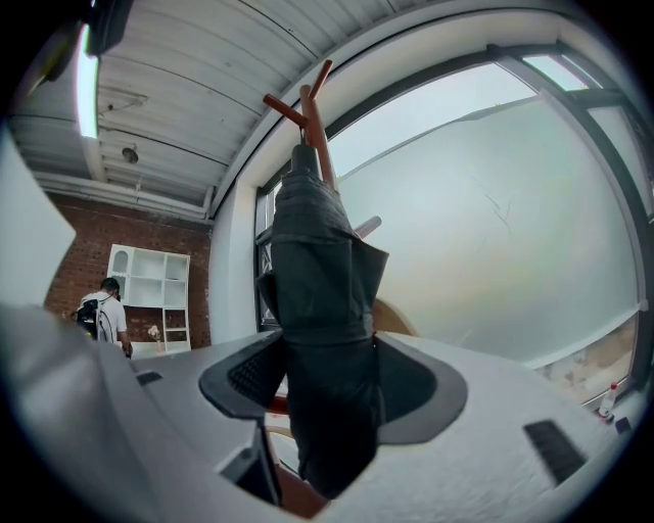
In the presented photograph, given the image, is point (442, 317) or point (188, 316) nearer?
point (442, 317)

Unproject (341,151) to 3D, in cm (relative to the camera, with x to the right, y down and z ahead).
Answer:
(10.6, -82.2, 105.3)

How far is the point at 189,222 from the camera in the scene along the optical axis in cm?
189.0

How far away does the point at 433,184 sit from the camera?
62.0 centimetres

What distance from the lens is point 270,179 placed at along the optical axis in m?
1.602

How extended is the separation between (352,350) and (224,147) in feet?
6.992

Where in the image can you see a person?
[105,307]

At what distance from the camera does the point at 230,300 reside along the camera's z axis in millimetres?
1170

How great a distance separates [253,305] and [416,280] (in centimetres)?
133.2

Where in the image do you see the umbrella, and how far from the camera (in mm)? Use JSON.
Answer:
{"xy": [328, 307], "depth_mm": 84}

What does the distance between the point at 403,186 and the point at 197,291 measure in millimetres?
2625

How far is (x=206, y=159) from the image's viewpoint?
138.5 cm

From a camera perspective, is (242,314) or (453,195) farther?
(242,314)

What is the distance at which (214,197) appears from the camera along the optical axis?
186.3 cm

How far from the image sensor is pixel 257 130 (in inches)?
42.61

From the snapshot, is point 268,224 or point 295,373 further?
point 268,224

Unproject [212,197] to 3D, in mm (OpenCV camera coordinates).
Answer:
(-1710, -891, 1878)

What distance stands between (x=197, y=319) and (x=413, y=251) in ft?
8.438

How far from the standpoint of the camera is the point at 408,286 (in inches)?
26.15
